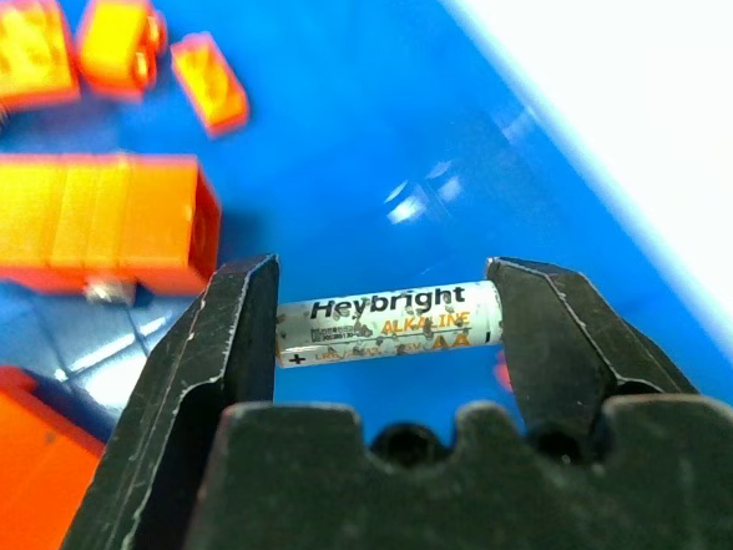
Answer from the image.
closer to camera: the spot at pixel (357,134) or the silvery battery?
Looks like the silvery battery.
I'm wondering how far the spot at pixel (483,331) is from the spot at pixel (384,186). Use cm.
Approximately 8.4 centimeters.
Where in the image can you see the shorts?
I can't tell, because I don't see any shorts.
